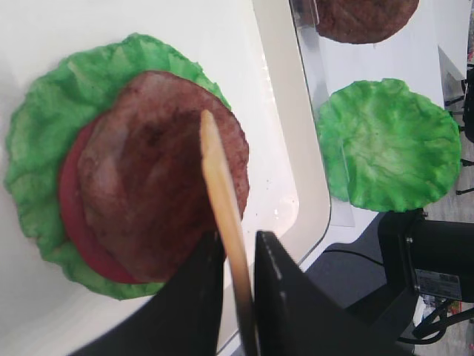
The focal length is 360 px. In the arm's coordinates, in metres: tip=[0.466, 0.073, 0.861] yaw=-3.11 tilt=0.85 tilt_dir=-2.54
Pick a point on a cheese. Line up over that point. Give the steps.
Cheese: pixel (223, 215)
Going straight down, the gripper lands at: (172, 233)
Offset right in the picture ≈ -0.015 m (measured in the arm's xy plane; from this camera angle, the point appears right of the landing spot)
Offset up in the picture ≈ 0.011 m
Picture right, in the arm's axes = (cos(yaw), sin(yaw)) = (cos(-3.11), sin(-3.11)) = (-1.000, -0.032)
Picture up, in the arm's axes = (-sin(yaw), cos(yaw)) = (0.032, -1.000)
Move = offset right × picture right + offset up × picture up = -0.015 × (-1.000, -0.032) + 0.011 × (0.032, -1.000) = (0.015, -0.011) m
New position = tip + move = (0.466, 0.073) + (0.015, -0.011) = (0.481, 0.062) m
Length of the move = √(0.015² + (-0.011)²) = 0.019 m
Lined up to begin with (within 0.02 m)? 0.019 < 0.02, so yes
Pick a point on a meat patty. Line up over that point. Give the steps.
Meat patty: pixel (159, 201)
Going straight down, the gripper lands at: (172, 233)
Offset right in the picture ≈ -0.007 m
Offset up in the picture ≈ 0.013 m
Picture right, in the arm's axes = (cos(yaw), sin(yaw)) = (cos(-3.11), sin(-3.11)) = (-1.000, -0.032)
Picture up, in the arm's axes = (-sin(yaw), cos(yaw)) = (0.032, -1.000)
Move = offset right × picture right + offset up × picture up = -0.007 × (-1.000, -0.032) + 0.013 × (0.032, -1.000) = (0.007, -0.013) m
New position = tip + move = (0.466, 0.073) + (0.007, -0.013) = (0.473, 0.060) m
Length of the move = √(0.007² + (-0.013)²) = 0.015 m
Lined up to begin with (within 0.02 m)? 0.015 < 0.02, so yes
